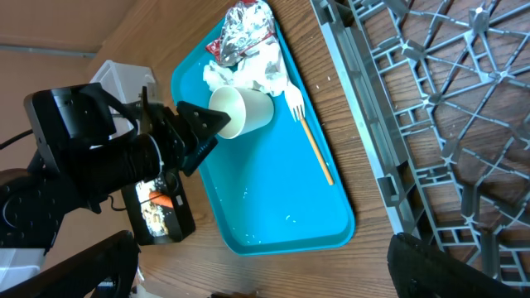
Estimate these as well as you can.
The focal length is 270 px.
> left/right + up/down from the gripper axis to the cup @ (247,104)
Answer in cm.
2.3 cm to the left / 2.8 cm down
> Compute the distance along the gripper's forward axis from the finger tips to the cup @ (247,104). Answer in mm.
288 mm
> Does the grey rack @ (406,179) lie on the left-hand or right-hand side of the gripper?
Right
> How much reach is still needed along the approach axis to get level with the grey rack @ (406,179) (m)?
0.187 m
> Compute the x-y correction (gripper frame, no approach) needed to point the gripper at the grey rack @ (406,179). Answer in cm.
16.0 cm to the right / 8.5 cm down
